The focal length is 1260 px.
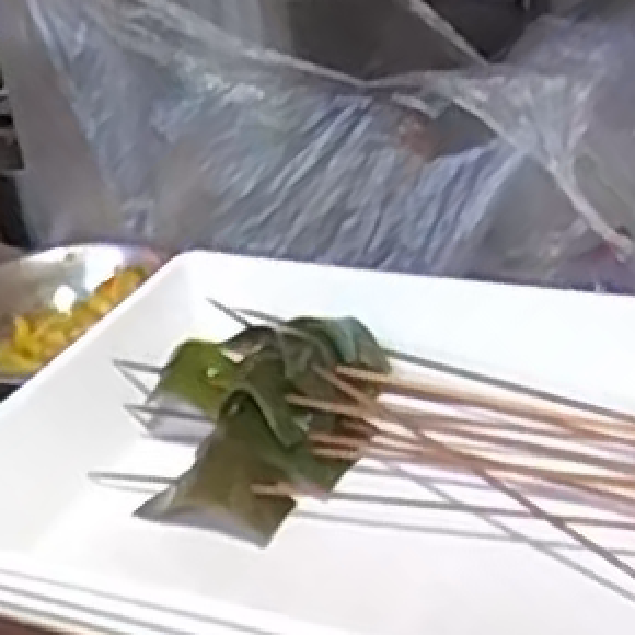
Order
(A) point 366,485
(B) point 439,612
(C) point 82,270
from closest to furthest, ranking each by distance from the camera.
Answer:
1. (B) point 439,612
2. (A) point 366,485
3. (C) point 82,270

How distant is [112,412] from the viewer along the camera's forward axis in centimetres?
65.6

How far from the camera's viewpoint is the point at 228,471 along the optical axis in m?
0.600

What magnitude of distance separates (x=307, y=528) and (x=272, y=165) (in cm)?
35.8

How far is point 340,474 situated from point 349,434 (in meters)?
0.020

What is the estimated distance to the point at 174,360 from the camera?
653 mm

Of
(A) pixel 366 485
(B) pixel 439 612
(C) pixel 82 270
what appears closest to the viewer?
(B) pixel 439 612

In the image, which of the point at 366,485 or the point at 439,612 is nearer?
the point at 439,612

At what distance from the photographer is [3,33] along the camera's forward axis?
896 millimetres

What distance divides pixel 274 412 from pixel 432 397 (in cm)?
7.9

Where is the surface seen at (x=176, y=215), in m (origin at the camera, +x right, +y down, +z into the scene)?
(-0.099, -0.072, 0.892)

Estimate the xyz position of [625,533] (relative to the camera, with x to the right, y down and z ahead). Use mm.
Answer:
(132, 93, 540)

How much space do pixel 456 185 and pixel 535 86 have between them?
9.6cm

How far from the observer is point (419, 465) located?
0.609 metres

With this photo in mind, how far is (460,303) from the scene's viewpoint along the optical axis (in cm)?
66.0

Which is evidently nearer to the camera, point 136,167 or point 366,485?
point 366,485

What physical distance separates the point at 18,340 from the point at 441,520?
336mm

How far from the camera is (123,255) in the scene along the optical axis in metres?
0.826

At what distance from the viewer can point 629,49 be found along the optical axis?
1045 mm

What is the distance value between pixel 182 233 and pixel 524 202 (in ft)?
0.808

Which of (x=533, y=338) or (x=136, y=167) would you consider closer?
(x=533, y=338)

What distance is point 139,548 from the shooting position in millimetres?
600

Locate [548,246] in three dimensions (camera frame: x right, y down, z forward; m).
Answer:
(0.170, -0.052, 0.920)
